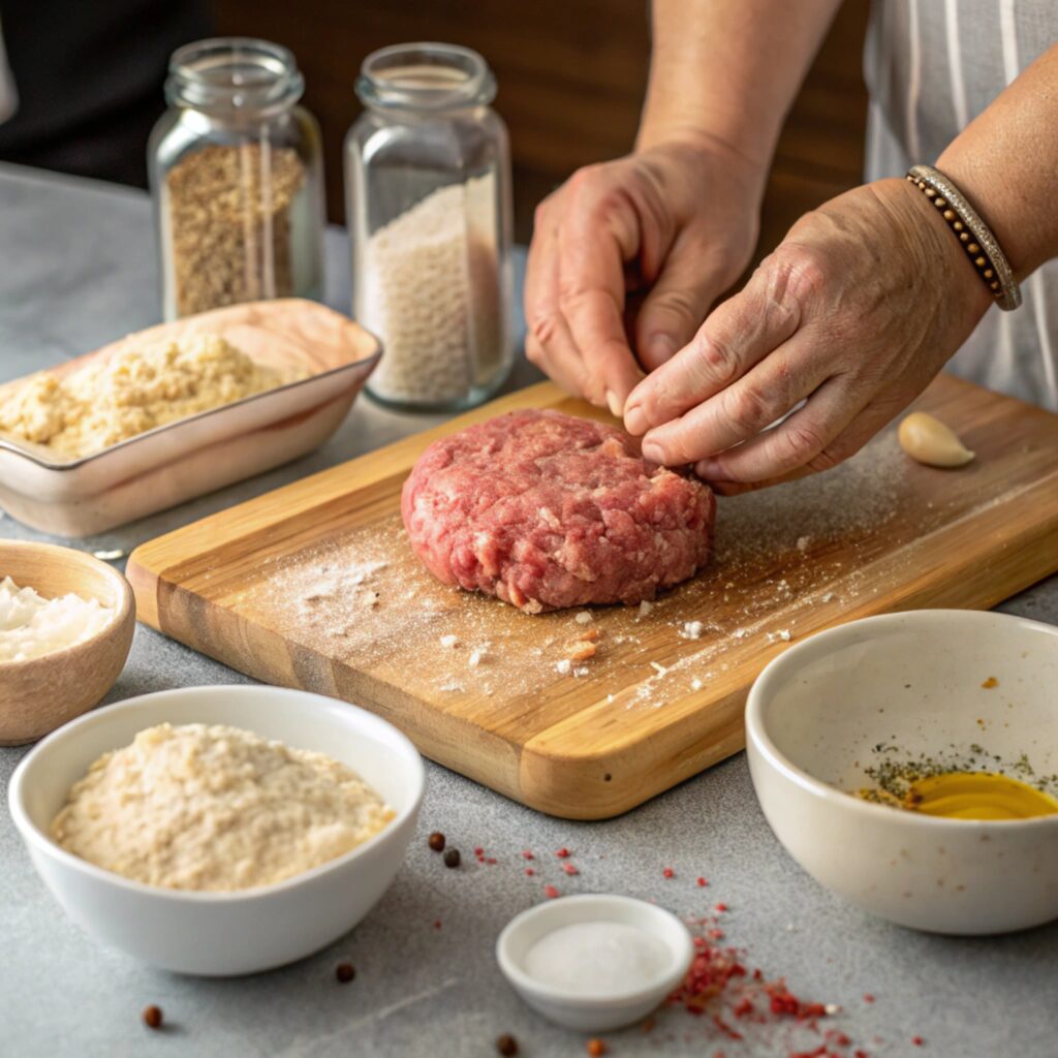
### How far is the white ceramic bowl at (244, 912) located from the raw ground meat patty at (554, 515)? Tell me briefly.
roughly 25.1 cm

### How far is the glass jar with lid at (431, 227) located from the small white bowl of salt at (593, 960)? Tell me briefly.
roughly 46.5 cm

### How wide is the white ceramic bowl at (244, 912), so I know how far to open the claw? Tell me briefly.
It measures about 11.3 cm.

### Is the raw ground meat patty at (554, 515) or the small white bowl of salt at (593, 960) the larger object? Tell me briefly.
The raw ground meat patty, by longest dimension.

### Before I pick it up, is the glass jar with lid at (431, 227) wider than 12 cm? Return a boolean.
False

### farther from camera: the glass jar with lid at (431, 227) or the white ceramic bowl at (244, 912)? Tell me briefly.
The glass jar with lid is deeper.

### how long is the thing, the glass jar with lid at (431, 227)
Tell me briefly.
Roughly 16.6 cm at its longest.

### I'd like to know which is nearer the camera: the raw ground meat patty at (554, 515) or the small white bowl of salt at (593, 960). Tell me briefly.
The small white bowl of salt, I think.

